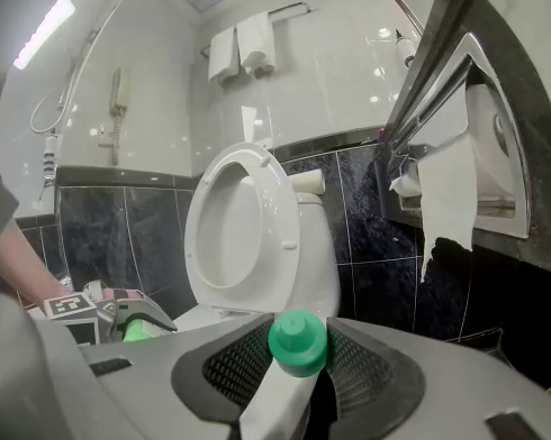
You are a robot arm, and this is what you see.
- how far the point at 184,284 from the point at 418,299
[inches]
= 37.4
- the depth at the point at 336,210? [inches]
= 22.0
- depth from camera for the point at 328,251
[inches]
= 19.0
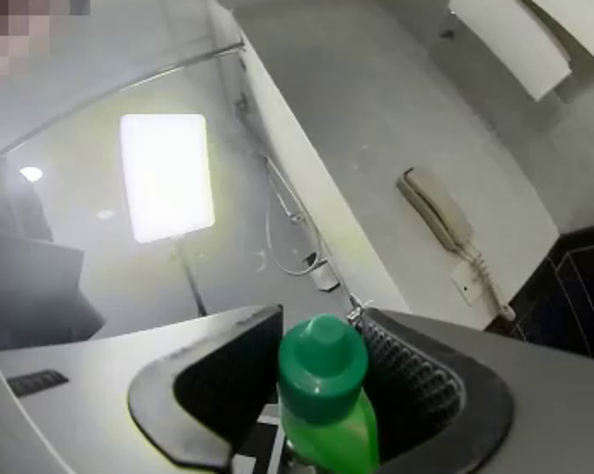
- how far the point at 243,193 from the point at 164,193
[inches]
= 15.8
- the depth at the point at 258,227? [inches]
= 44.4
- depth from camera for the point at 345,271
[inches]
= 35.4
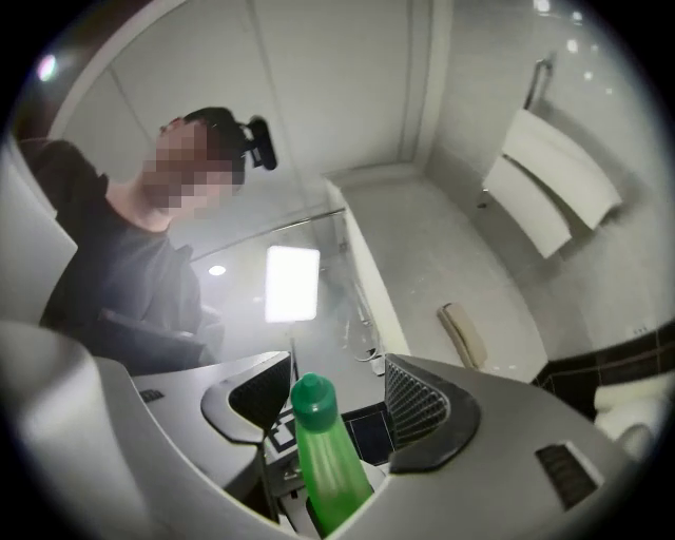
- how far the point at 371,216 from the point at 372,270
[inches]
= 10.3
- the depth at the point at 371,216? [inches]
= 28.3
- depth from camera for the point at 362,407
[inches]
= 35.3
